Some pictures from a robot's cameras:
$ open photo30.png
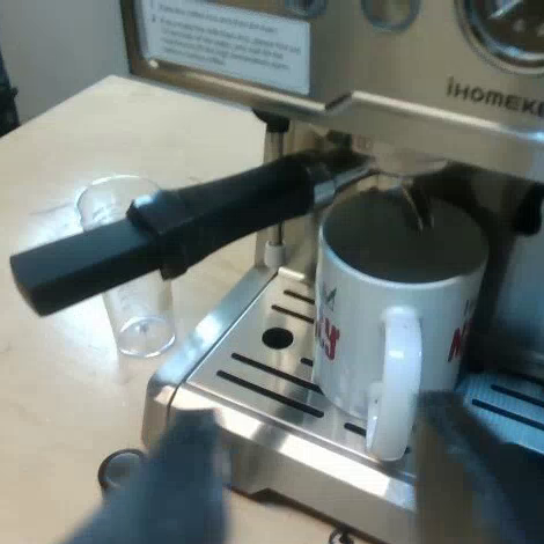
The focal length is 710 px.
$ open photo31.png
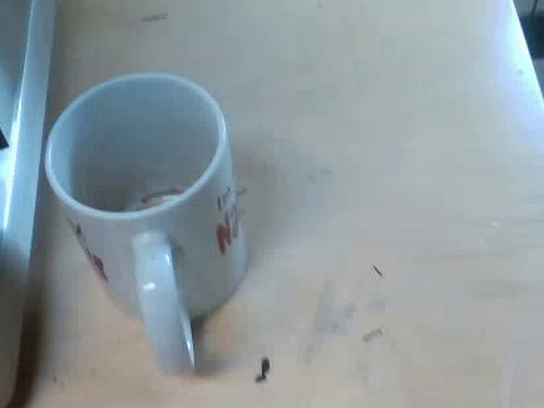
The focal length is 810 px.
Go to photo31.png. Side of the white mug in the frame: left.
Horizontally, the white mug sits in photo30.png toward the right.
